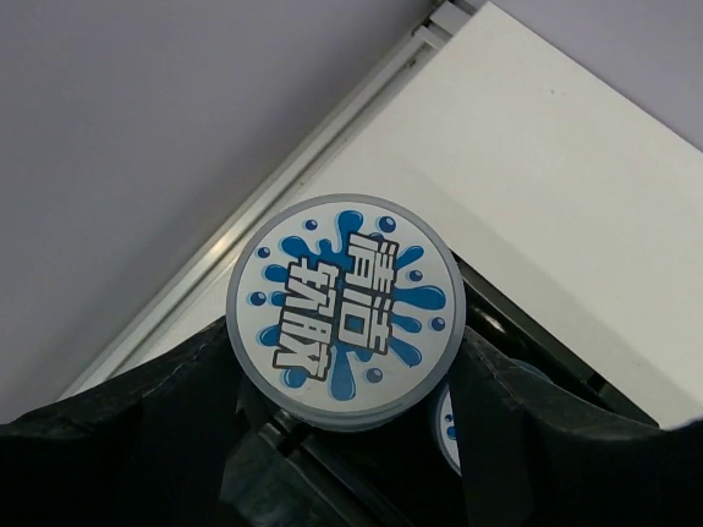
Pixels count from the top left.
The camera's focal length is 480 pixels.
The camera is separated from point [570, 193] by 31.9 centimetres.
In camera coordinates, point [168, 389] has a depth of 9.2 centimetres.
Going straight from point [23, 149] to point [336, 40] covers 21.6 centimetres.
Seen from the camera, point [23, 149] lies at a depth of 21.4 centimetres.
